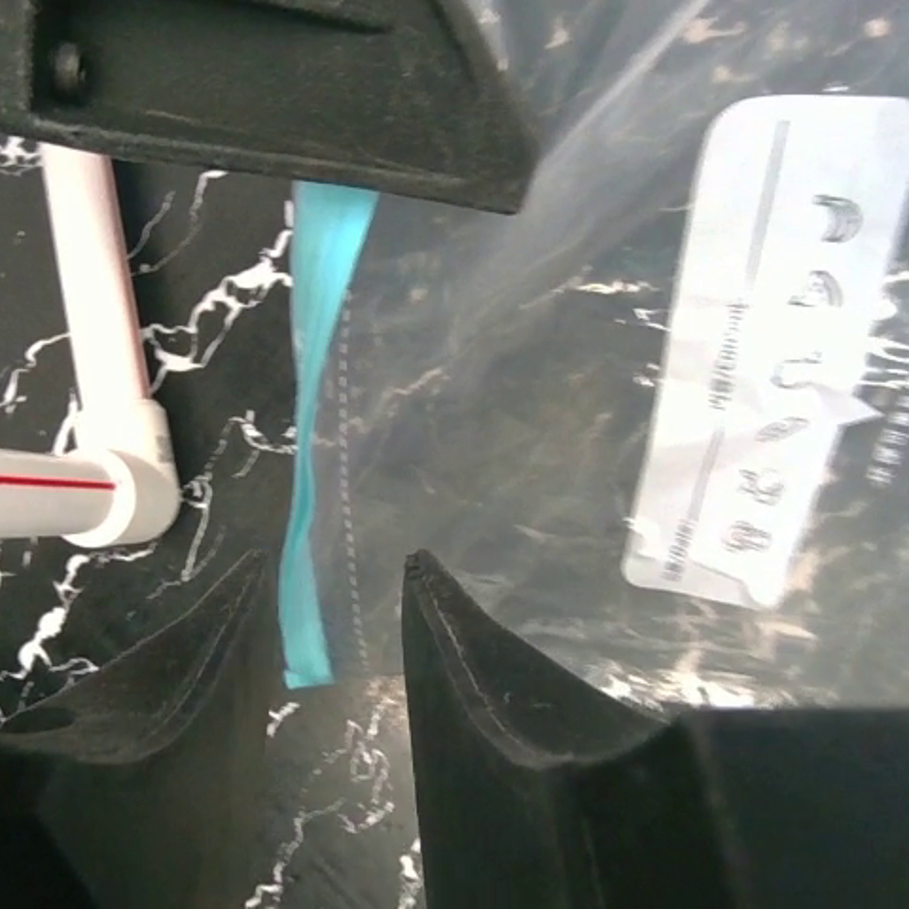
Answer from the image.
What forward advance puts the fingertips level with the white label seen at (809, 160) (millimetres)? 166
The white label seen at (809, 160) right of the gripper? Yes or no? yes
